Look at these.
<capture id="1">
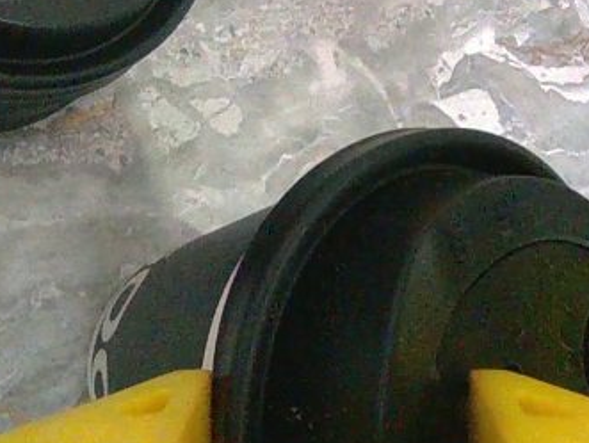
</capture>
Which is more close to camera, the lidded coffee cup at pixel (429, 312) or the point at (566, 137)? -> the lidded coffee cup at pixel (429, 312)
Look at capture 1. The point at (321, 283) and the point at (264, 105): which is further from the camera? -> the point at (264, 105)
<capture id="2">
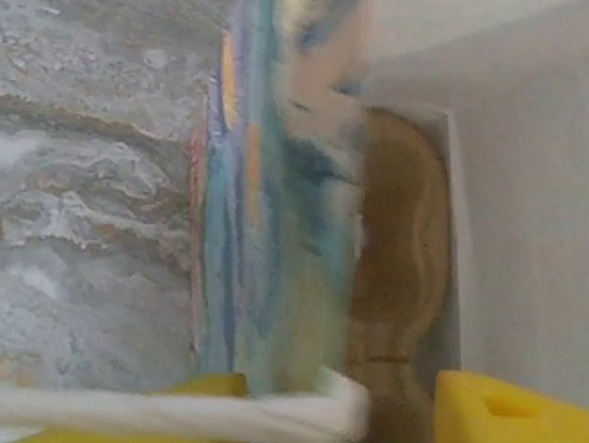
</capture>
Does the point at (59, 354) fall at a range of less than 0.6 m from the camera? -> yes
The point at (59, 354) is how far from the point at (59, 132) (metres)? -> about 0.100 m
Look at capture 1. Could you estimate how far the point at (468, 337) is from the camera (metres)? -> about 0.094 m
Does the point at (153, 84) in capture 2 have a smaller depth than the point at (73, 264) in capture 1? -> no
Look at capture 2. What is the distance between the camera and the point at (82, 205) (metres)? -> about 0.325 m
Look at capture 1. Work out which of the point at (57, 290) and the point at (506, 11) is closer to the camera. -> the point at (57, 290)
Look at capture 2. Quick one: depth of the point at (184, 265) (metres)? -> about 0.332 m
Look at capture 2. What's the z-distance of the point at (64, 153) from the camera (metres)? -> about 0.326 m
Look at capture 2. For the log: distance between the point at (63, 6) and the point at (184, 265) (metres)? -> about 0.136 m
